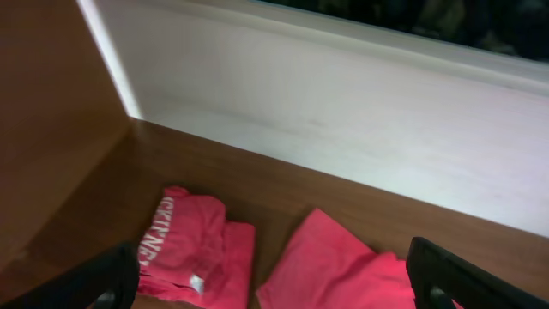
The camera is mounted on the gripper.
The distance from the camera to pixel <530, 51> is 0.462 m.
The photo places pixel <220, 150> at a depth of 0.788 m.
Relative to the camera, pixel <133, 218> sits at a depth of 0.638 m.
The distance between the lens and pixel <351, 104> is 0.582 m.
